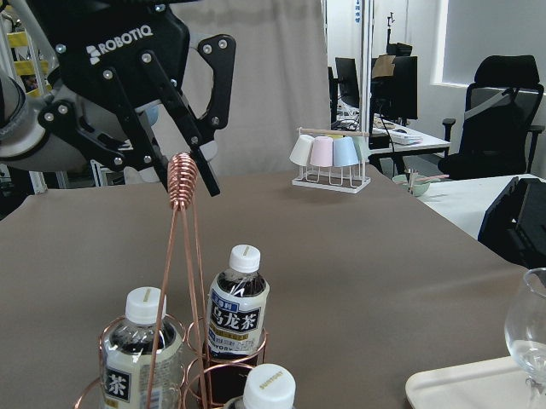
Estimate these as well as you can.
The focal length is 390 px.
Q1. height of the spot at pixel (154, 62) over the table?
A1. 404 mm

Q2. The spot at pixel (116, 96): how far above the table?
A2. 386 mm

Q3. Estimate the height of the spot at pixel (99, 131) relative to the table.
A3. 363 mm

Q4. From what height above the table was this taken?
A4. 404 mm

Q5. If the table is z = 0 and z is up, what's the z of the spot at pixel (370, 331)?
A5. 0 mm

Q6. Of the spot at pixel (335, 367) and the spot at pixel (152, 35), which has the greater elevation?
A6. The spot at pixel (152, 35)

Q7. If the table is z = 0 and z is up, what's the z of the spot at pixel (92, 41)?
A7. 418 mm

